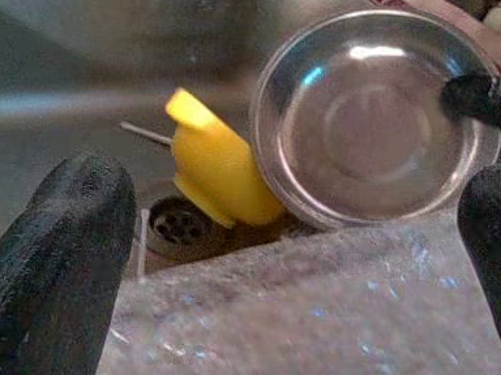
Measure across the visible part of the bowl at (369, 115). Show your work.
Physical size ≈ 12.7 cm
Edge pixels: (251, 135), (439, 104)
Size in pixels = √((439 - 251)² + (135 - 104)²) = 191 px
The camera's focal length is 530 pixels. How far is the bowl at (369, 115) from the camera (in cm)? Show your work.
Distance from the camera = focal length × physical size / size in pixels = 530 × 12.7 / 191 = 35.2 cm
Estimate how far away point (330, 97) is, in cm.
36.1
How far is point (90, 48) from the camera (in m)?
0.429
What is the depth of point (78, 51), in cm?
42.5
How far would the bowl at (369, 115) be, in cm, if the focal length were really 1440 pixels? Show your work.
Distance from the camera = focal length × physical size / size in pixels = 1440 × 12.7 / 191 = 95.7 cm
